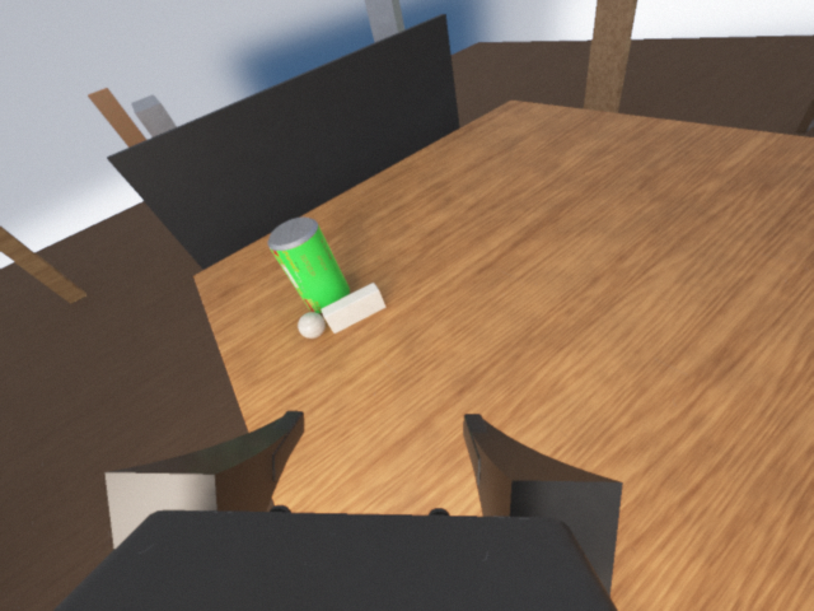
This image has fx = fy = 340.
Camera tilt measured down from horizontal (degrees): 44
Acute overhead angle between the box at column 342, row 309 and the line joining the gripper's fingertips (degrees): 26
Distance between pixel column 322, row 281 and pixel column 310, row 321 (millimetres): 53
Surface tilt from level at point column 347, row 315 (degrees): 89
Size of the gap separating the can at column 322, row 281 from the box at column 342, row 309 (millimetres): 20
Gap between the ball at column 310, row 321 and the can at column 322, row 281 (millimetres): 15
